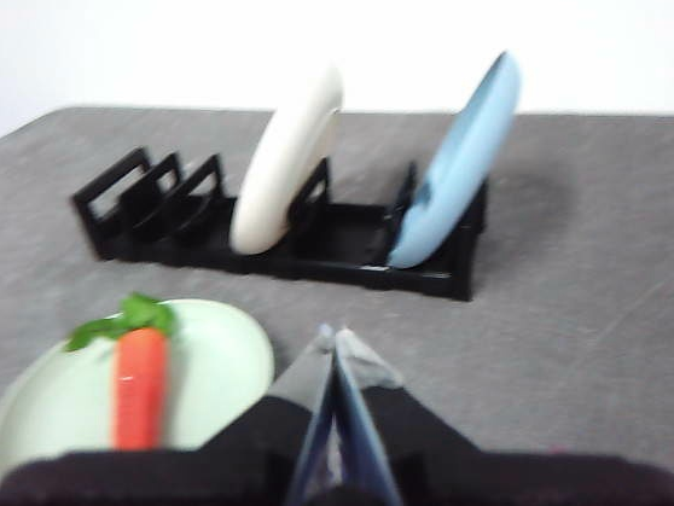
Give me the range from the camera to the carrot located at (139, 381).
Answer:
39.0 centimetres
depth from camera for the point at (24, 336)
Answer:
49.9 centimetres
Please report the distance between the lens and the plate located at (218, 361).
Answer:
43.7 centimetres
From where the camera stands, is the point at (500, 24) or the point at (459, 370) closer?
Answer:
The point at (459, 370)
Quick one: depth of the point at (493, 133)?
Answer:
37.4 centimetres
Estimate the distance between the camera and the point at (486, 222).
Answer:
55.4 centimetres
